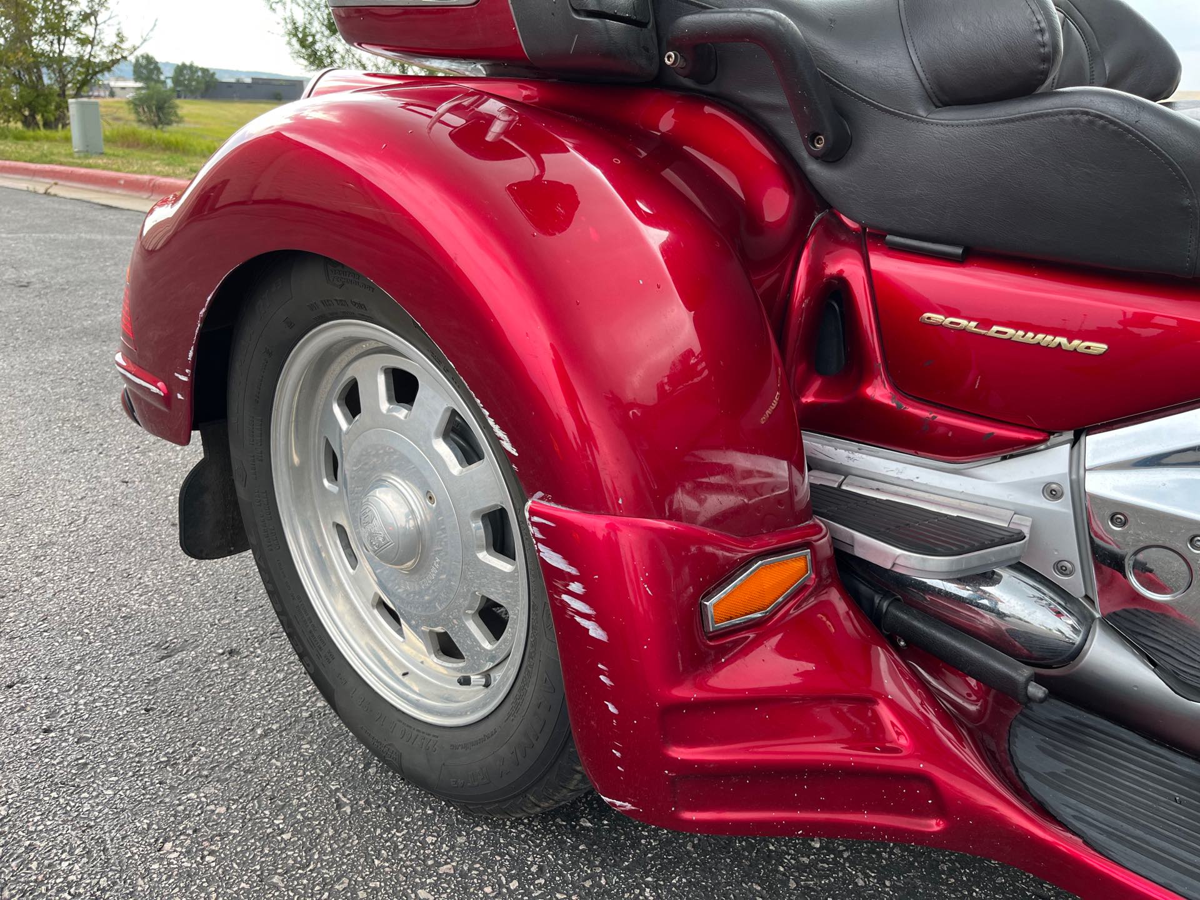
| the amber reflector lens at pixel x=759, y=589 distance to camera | 1.12 metres |
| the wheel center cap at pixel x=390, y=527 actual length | 0.09 metres |
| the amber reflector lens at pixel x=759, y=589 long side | 0.10 metres |
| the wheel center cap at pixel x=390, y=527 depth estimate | 1.35 metres |
